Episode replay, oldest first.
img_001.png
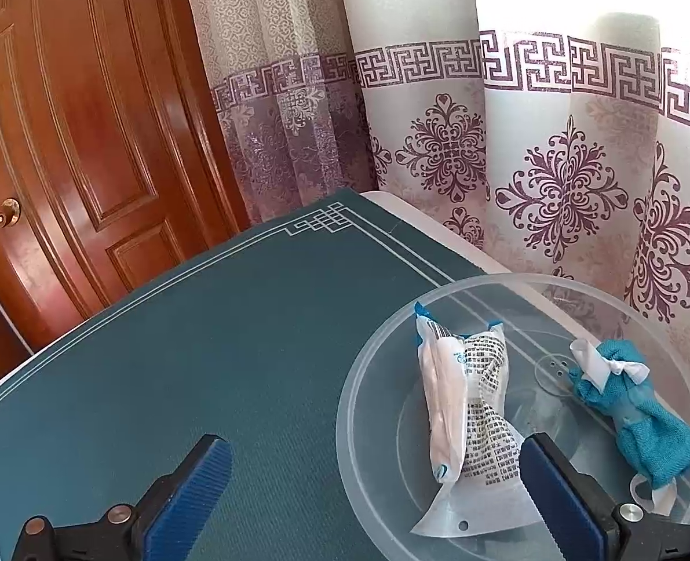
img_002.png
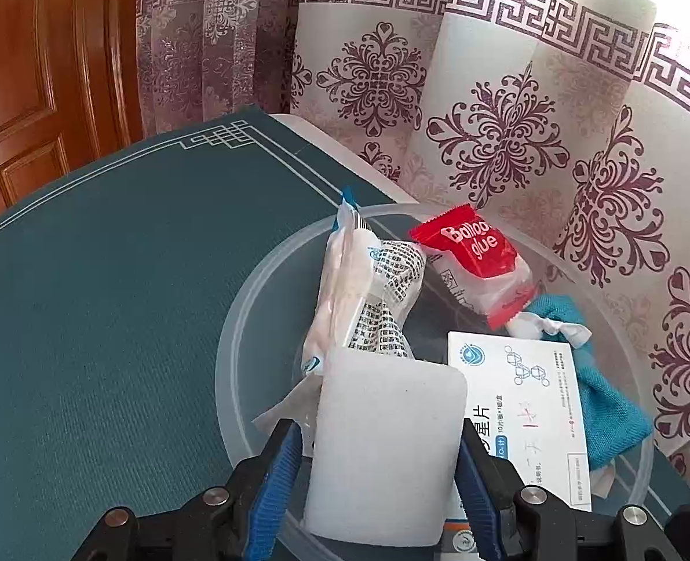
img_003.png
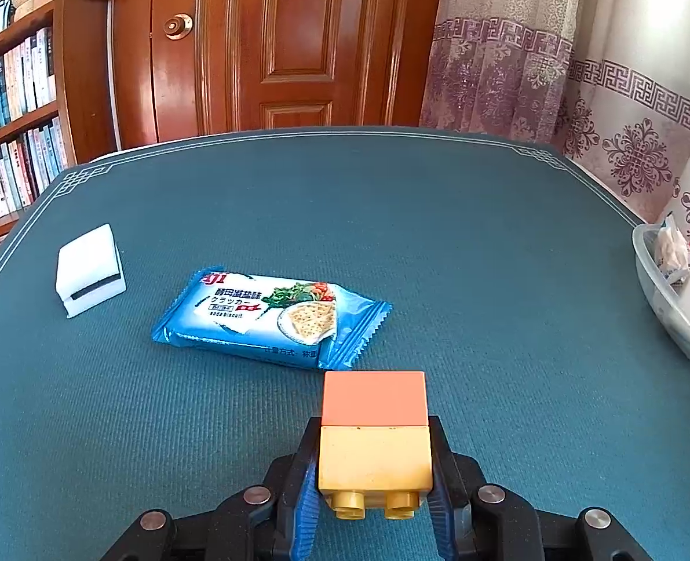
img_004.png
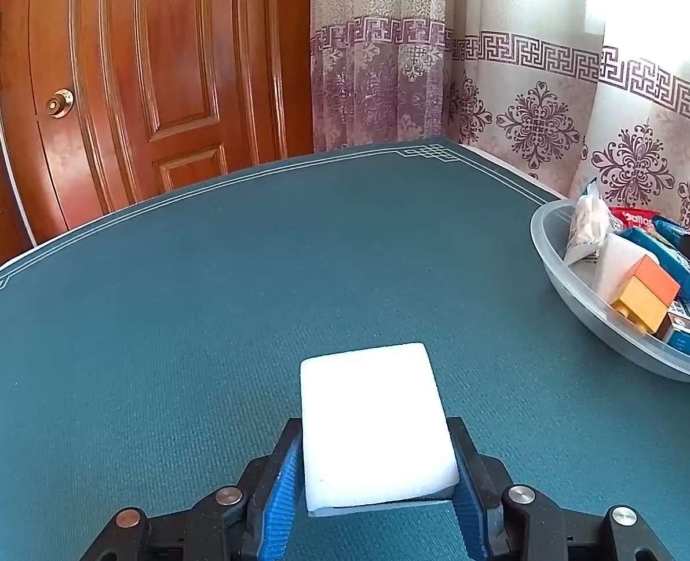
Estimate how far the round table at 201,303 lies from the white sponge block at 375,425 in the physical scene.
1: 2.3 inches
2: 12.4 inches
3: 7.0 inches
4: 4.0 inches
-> 3: 7.0 inches
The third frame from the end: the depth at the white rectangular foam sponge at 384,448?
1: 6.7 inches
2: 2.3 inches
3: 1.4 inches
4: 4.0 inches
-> 4: 4.0 inches
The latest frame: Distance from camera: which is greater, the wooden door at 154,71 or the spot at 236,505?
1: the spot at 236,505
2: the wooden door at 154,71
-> 2: the wooden door at 154,71
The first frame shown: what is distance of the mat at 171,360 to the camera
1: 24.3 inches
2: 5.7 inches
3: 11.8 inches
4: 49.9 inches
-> 3: 11.8 inches
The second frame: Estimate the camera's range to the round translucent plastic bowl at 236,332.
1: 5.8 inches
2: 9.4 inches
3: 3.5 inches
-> 1: 5.8 inches
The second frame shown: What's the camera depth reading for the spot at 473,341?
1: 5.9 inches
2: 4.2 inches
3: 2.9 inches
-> 1: 5.9 inches
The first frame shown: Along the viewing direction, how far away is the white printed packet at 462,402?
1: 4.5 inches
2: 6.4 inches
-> 2: 6.4 inches
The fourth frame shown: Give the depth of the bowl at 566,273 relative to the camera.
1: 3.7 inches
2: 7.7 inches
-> 2: 7.7 inches
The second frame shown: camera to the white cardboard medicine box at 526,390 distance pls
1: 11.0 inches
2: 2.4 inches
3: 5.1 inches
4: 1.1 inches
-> 3: 5.1 inches
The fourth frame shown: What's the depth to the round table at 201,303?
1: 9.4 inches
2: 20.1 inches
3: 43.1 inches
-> 1: 9.4 inches
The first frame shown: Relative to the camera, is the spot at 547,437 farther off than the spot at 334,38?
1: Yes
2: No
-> 2: No
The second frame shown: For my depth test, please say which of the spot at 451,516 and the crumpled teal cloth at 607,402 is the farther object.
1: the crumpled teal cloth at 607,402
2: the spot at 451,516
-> 1: the crumpled teal cloth at 607,402
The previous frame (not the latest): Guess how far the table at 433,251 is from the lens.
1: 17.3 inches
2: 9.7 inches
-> 2: 9.7 inches
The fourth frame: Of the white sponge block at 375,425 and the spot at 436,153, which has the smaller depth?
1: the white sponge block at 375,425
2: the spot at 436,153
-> 1: the white sponge block at 375,425
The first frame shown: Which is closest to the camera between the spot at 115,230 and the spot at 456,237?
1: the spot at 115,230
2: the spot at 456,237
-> 2: the spot at 456,237
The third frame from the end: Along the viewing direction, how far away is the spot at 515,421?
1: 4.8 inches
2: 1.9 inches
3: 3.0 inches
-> 1: 4.8 inches
